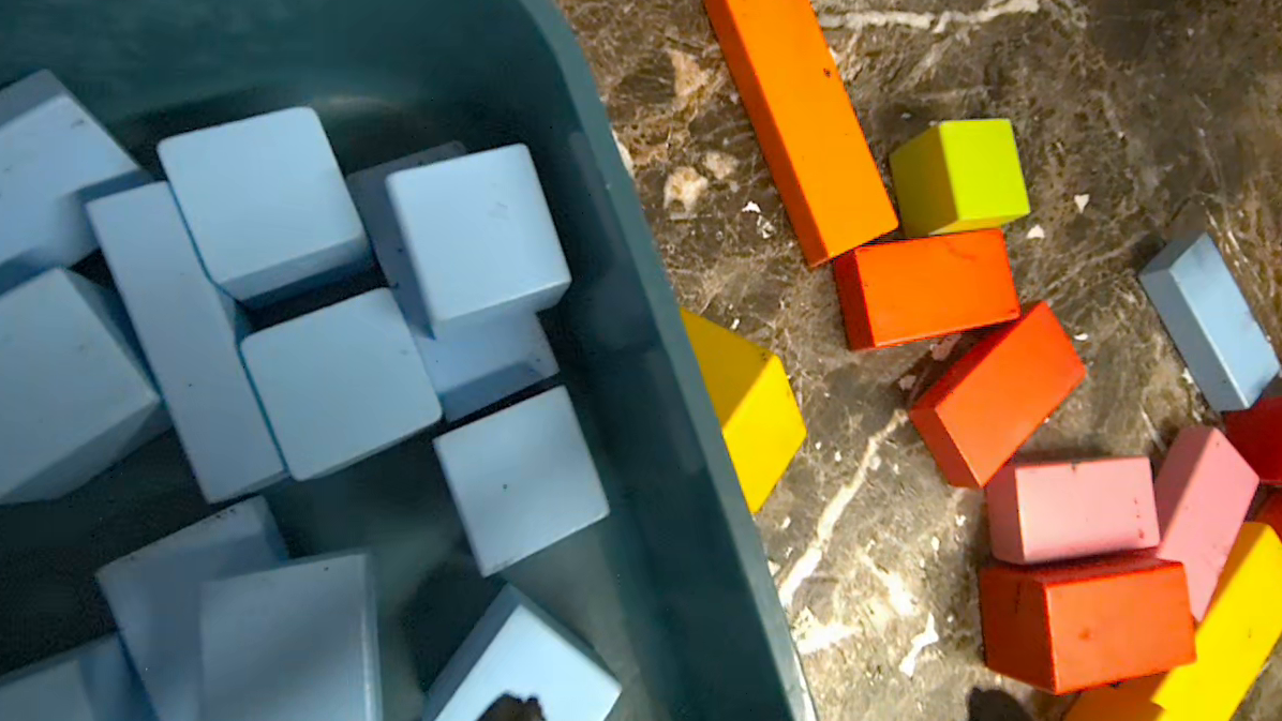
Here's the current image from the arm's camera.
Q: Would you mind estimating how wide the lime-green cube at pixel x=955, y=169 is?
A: 4.0 cm
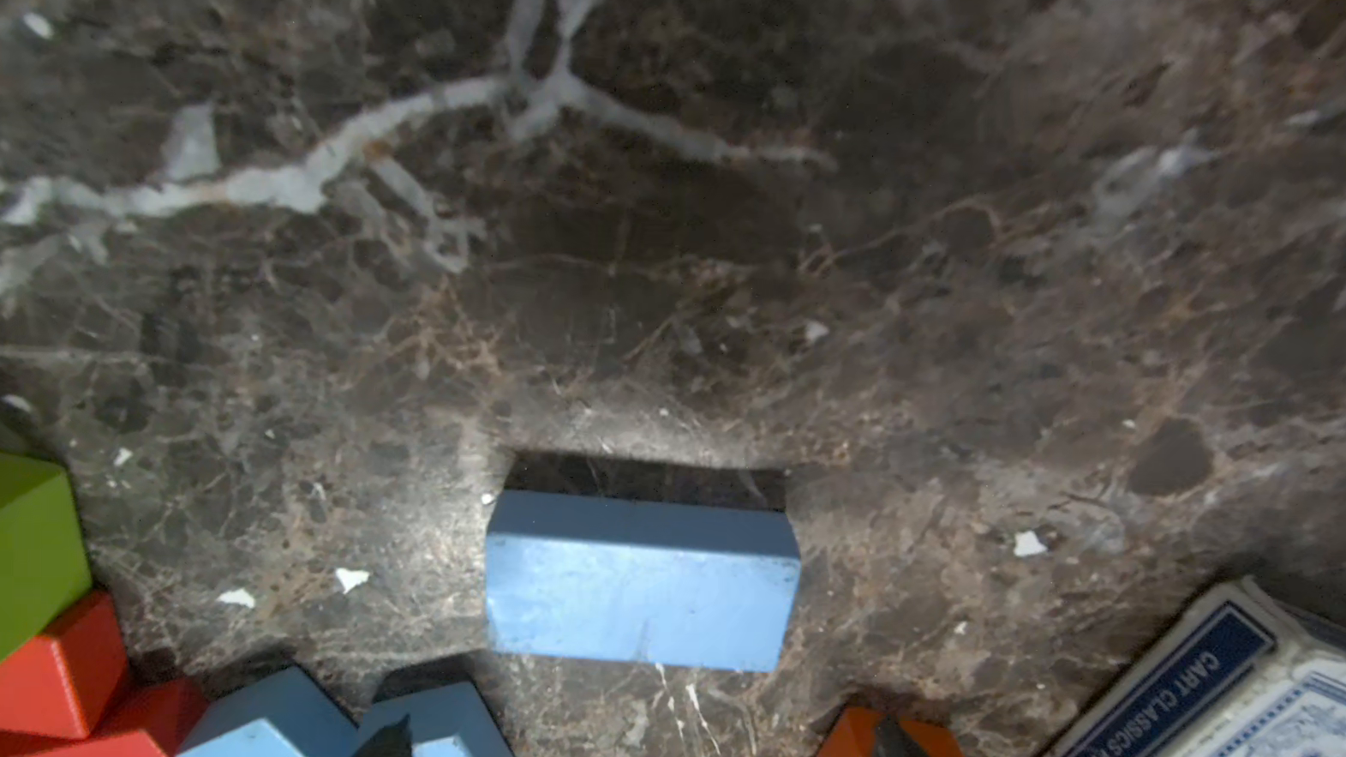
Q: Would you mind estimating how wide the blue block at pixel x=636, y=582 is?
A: 3.1 cm
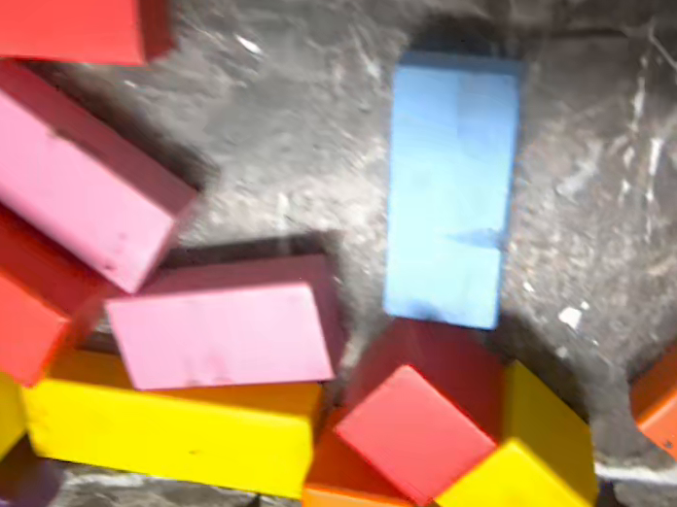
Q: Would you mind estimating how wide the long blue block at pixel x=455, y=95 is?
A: 2.8 cm
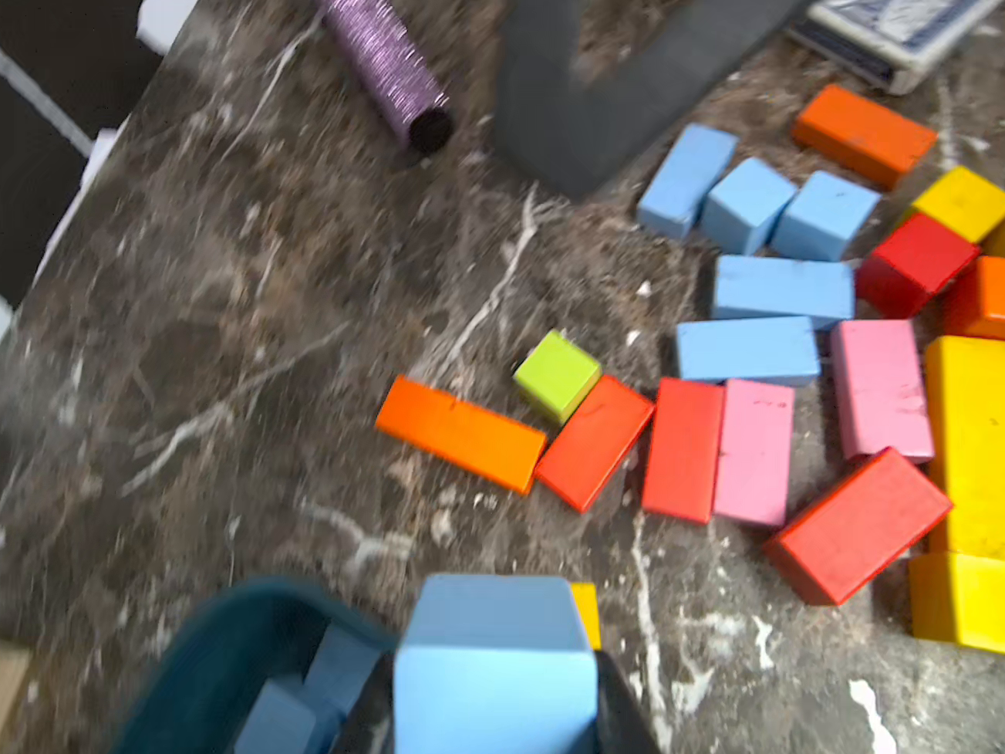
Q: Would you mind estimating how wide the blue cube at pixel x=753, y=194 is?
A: 3.5 cm
